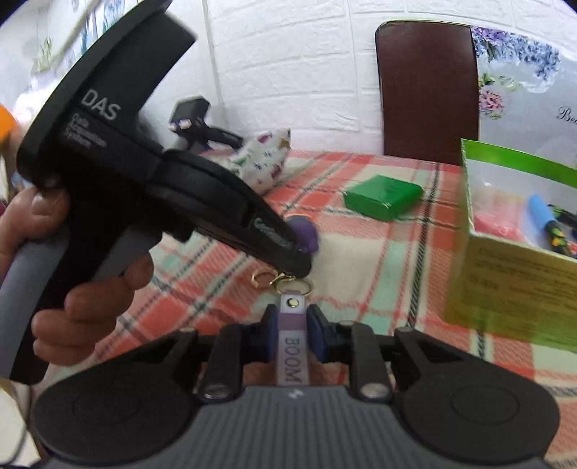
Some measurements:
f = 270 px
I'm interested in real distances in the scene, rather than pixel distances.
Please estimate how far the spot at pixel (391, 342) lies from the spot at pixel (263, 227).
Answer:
64 millimetres
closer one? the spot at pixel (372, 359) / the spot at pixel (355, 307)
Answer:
the spot at pixel (372, 359)
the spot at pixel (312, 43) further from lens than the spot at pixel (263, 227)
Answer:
yes
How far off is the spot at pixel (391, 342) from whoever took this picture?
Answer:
86 millimetres
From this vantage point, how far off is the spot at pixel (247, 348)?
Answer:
88 millimetres
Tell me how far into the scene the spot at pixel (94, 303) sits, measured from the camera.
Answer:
87 millimetres
